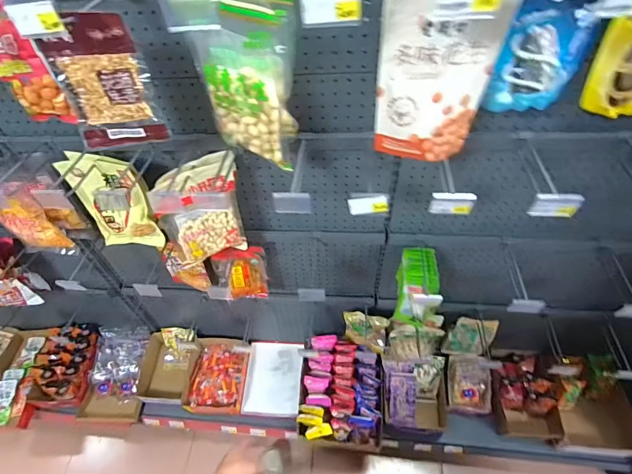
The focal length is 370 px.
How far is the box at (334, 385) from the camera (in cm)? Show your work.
Opposite edges: (338, 337), (339, 443)
Actual span ≈ 39.9 cm
Span in pixels = √((339 - 338)² + (443 - 337)²) = 106 px
Depth = focal length × actual span / span in pixels = 370 × 39.9 / 106 = 139.3 cm
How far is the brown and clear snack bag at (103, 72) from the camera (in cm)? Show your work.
Opposite edges: (70, 12), (136, 144)
Actual span ≈ 22.6 cm
Span in pixels = √((136 - 70)² + (144 - 12)²) = 148 px
Depth = focal length × actual span / span in pixels = 370 × 22.6 / 148 = 56.5 cm
